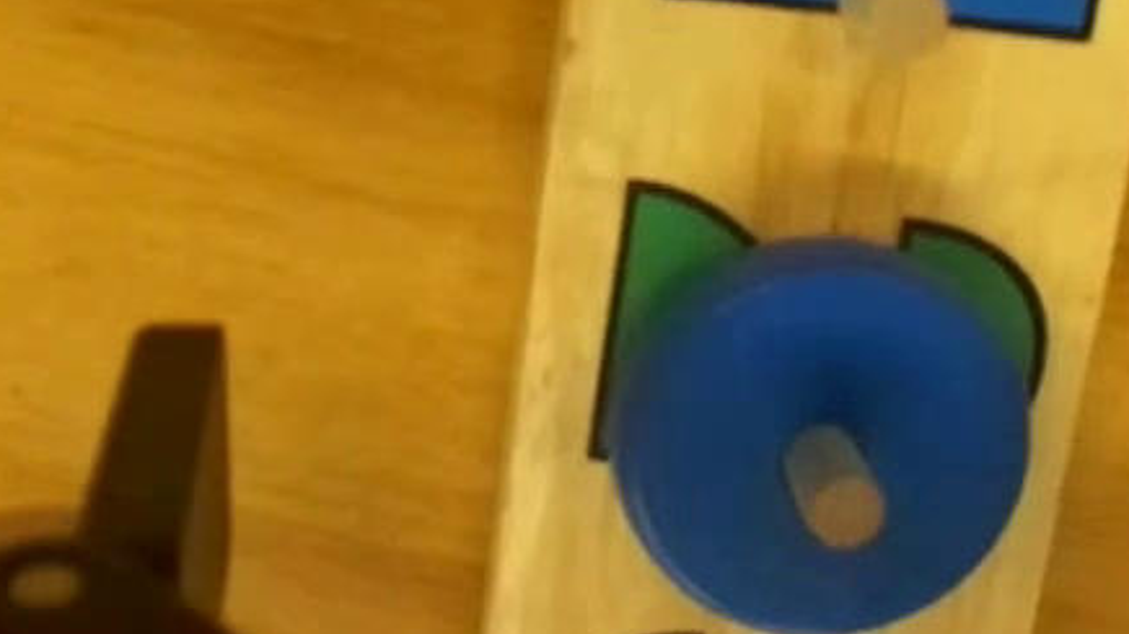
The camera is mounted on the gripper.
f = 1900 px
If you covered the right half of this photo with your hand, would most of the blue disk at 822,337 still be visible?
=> no
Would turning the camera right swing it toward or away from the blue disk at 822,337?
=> toward
